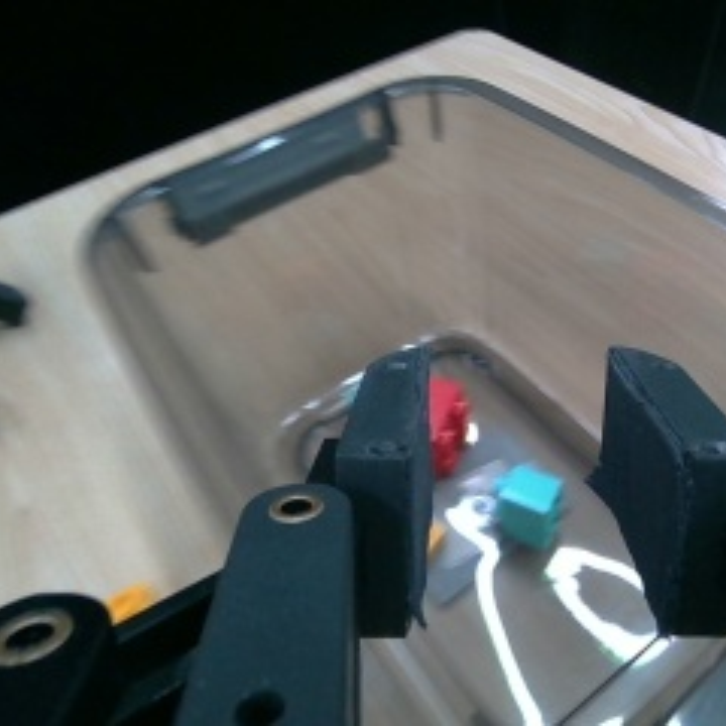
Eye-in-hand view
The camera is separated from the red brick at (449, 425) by 27.6 centimetres.
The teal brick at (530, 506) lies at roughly 23.8 centimetres from the camera.
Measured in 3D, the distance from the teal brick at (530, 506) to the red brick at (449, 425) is 5.5 centimetres.
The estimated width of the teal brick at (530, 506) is 2.3 centimetres.
